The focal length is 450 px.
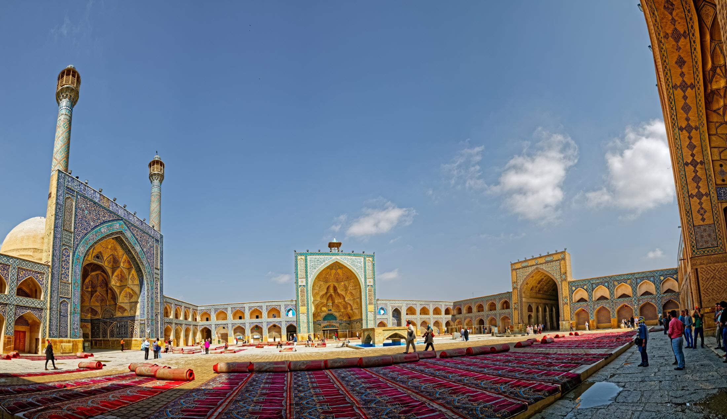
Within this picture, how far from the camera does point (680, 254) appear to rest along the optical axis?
19.9 meters

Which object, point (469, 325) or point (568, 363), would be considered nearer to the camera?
point (568, 363)

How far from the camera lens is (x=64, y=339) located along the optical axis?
57.5 feet

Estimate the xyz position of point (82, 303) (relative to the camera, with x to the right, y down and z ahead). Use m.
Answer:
(-15.65, 5.24, 25.06)

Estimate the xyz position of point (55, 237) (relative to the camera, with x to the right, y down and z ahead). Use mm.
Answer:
(-12089, 1101, 17656)

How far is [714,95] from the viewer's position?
34.4 ft

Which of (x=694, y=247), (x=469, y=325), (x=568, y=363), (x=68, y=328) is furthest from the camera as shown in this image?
(x=469, y=325)

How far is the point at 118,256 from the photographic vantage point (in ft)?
80.5

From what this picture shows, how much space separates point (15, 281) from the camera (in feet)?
53.7

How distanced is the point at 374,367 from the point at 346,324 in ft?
98.1

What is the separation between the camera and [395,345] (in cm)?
2077

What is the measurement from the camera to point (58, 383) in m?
8.03

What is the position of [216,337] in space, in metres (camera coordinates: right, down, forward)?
(-12.97, 11.24, 39.69)

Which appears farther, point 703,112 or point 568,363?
point 703,112

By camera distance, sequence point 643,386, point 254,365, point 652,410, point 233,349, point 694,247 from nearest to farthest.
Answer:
point 652,410, point 643,386, point 254,365, point 694,247, point 233,349

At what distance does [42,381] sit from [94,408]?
464cm

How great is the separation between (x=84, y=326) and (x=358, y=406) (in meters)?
25.3

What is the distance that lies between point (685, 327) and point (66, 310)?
20.5 metres

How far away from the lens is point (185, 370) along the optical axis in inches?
323

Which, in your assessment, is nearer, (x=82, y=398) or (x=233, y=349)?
(x=82, y=398)

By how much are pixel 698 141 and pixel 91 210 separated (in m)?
22.5

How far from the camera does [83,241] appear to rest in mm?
19406

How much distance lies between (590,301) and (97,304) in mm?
31793
